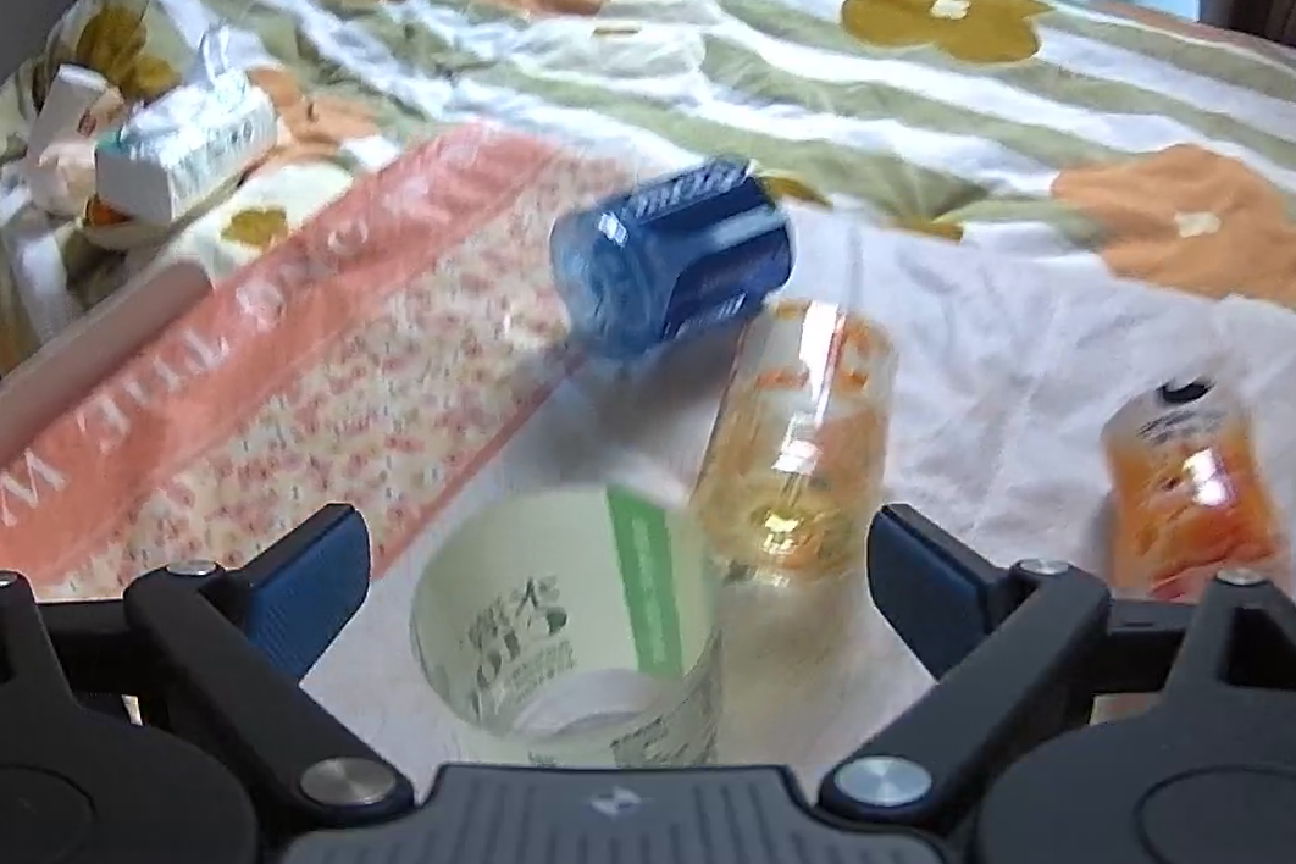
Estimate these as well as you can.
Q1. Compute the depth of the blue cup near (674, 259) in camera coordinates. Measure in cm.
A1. Looks like 35.2 centimetres.

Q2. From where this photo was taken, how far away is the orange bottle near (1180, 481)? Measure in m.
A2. Its depth is about 0.235 metres.

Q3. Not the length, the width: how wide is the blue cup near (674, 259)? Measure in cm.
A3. Around 6.4 centimetres, I'd say.

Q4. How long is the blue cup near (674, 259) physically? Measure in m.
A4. Estimated 0.100 metres.

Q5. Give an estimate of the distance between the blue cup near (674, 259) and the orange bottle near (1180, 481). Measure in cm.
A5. Close to 20.3 centimetres.

